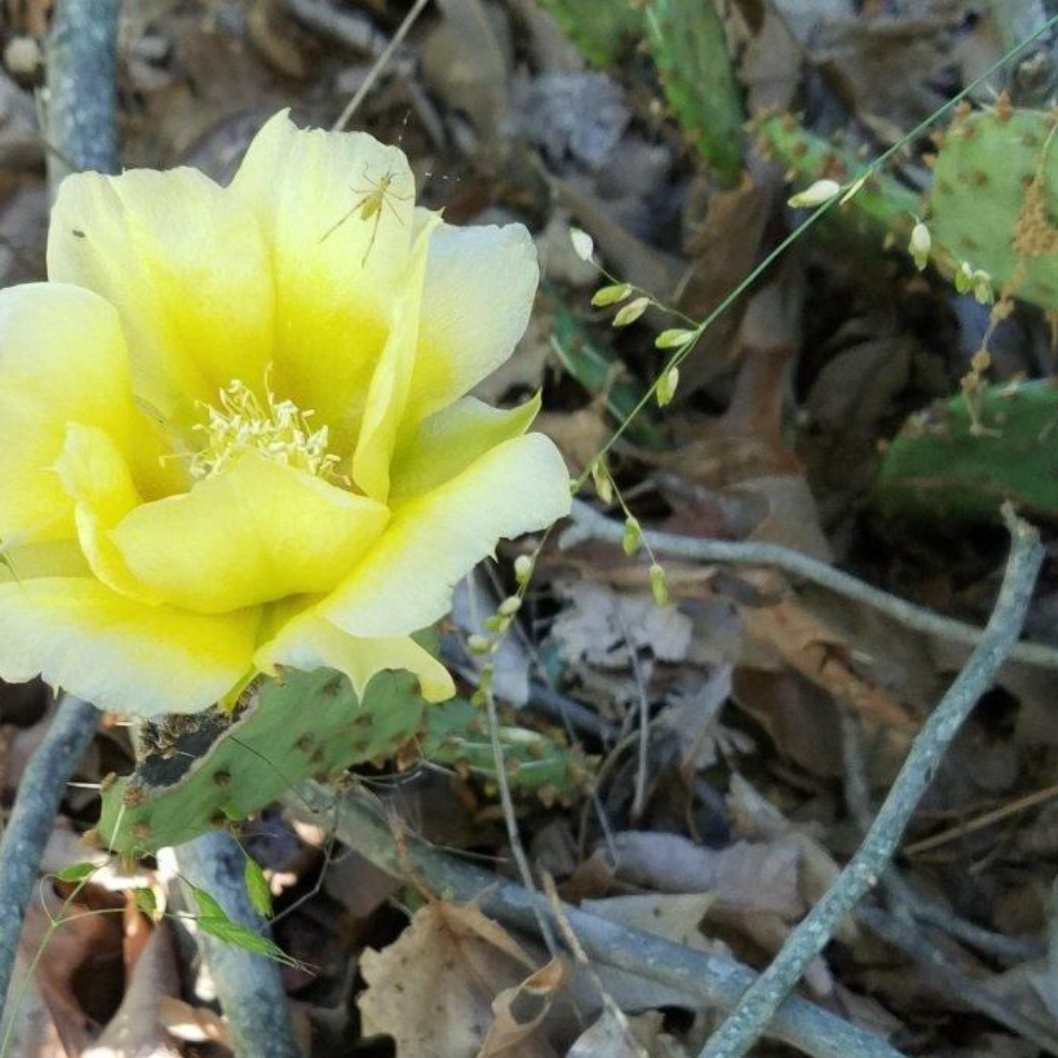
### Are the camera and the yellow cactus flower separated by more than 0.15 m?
Yes

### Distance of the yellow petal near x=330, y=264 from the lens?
0.274 m

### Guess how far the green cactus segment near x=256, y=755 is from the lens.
0.287 m

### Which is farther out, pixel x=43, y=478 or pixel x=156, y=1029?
Pixel x=156, y=1029

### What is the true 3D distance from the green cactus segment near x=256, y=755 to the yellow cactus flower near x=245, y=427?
0.047 m

